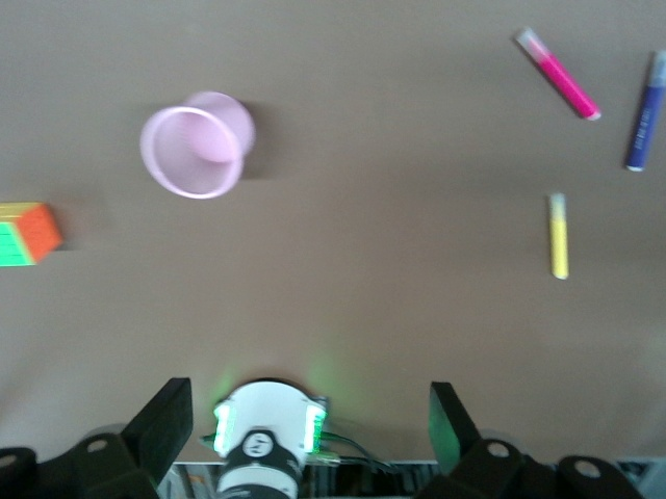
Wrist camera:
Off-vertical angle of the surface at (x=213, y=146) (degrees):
85
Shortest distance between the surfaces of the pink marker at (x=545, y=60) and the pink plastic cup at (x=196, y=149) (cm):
29.3
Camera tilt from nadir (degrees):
30
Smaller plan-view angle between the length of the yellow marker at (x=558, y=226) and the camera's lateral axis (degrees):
73
